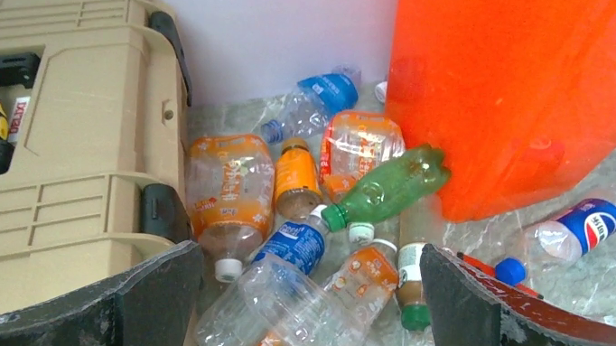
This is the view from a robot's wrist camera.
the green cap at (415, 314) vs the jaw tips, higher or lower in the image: lower
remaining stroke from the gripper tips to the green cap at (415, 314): 90 mm
